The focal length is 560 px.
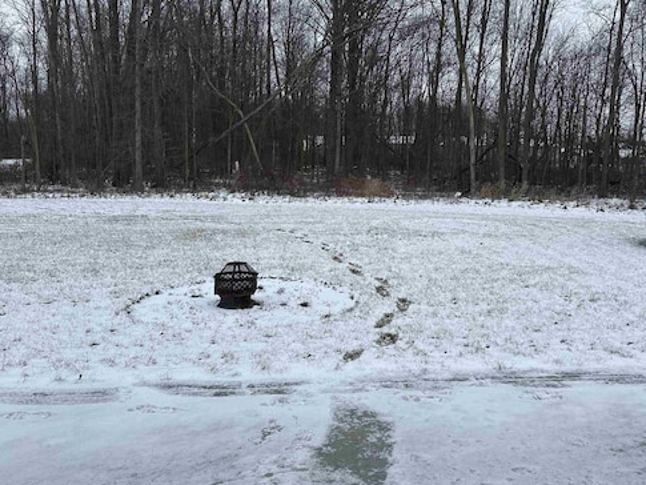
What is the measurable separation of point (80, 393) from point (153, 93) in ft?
63.5

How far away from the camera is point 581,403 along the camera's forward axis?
3.25m

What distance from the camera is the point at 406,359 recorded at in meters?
3.96

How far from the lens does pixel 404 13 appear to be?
2431cm

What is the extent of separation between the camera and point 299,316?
16.4 feet

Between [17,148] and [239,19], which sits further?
[17,148]

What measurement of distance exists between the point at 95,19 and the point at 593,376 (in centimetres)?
2410

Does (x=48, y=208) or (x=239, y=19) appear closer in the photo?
(x=48, y=208)

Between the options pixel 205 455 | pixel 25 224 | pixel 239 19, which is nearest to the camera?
pixel 205 455

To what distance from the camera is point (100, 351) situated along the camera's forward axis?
4154 mm

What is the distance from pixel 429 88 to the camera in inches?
1212

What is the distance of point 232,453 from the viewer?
2745 mm

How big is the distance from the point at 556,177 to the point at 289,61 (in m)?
16.6

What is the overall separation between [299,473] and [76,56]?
85.3 ft

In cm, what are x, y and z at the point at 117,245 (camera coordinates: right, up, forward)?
(-307, -4, 867)

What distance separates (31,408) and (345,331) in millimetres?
2226

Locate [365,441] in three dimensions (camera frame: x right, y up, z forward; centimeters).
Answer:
(22, -99, 285)

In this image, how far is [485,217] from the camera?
13.4 meters

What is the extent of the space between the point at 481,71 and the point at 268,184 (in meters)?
13.3

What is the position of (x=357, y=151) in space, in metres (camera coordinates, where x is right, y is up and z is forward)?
(2.02, 5.31, 32.36)

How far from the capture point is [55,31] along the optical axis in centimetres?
2222

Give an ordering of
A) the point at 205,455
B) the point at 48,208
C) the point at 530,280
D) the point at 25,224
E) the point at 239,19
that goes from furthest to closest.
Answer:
the point at 239,19 > the point at 48,208 > the point at 25,224 > the point at 530,280 > the point at 205,455

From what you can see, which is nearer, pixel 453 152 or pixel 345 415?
pixel 345 415
